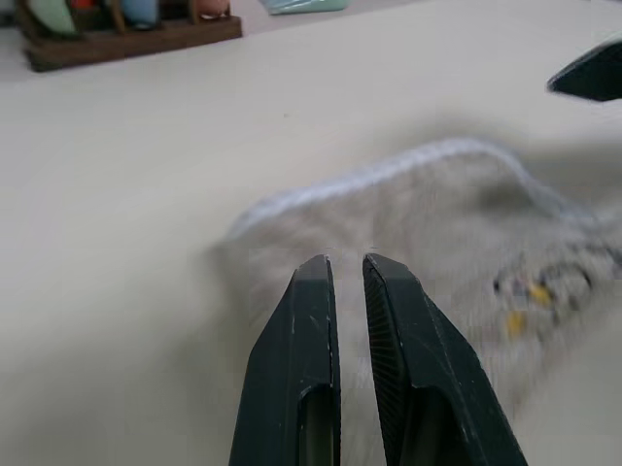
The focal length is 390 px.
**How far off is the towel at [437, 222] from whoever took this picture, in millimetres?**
Roughly 207 millimetres.

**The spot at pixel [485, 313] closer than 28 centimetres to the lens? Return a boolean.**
True

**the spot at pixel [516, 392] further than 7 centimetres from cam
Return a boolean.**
True

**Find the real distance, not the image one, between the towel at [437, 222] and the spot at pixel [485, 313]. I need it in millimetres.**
Roughly 58 millimetres.

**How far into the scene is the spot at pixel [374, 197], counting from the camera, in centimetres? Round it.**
Roughly 21 centimetres.

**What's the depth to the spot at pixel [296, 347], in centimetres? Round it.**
Roughly 6 centimetres.

